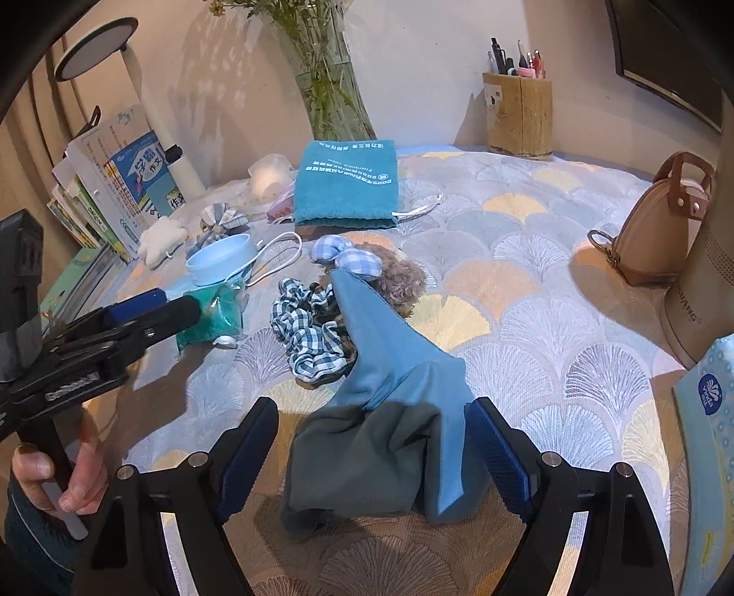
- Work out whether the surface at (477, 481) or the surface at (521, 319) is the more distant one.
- the surface at (521, 319)
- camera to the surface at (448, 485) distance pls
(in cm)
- approximately 9.3 cm
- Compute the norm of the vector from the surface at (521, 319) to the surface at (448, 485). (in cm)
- approximately 9.6 cm
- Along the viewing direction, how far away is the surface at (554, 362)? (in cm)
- approximately 11.9 cm
